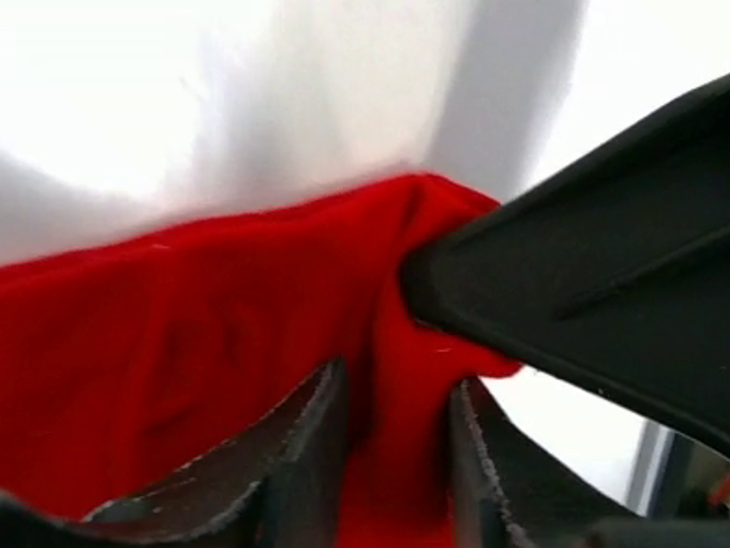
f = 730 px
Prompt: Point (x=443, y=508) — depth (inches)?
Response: I'd estimate 5.9 inches.

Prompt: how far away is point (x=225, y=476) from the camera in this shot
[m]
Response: Its depth is about 0.088 metres.

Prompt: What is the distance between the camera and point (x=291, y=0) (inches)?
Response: Close to 5.1 inches.

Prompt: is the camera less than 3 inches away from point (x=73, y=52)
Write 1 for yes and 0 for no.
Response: 0

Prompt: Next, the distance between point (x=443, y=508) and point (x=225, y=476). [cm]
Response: 7.5 centimetres or so.

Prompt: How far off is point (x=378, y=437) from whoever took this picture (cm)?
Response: Close to 15.2 centimetres.

